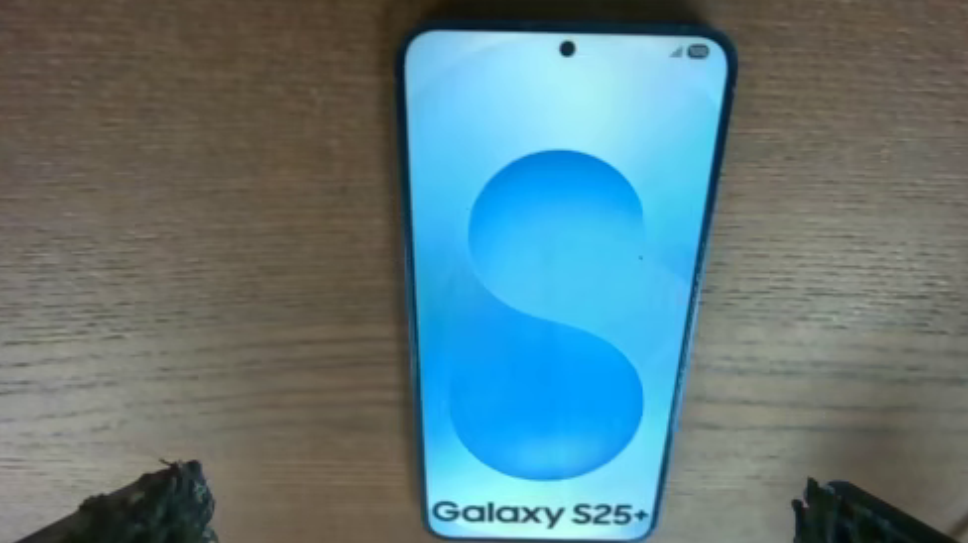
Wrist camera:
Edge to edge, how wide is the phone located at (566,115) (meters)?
0.074
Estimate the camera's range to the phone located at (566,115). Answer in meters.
0.147
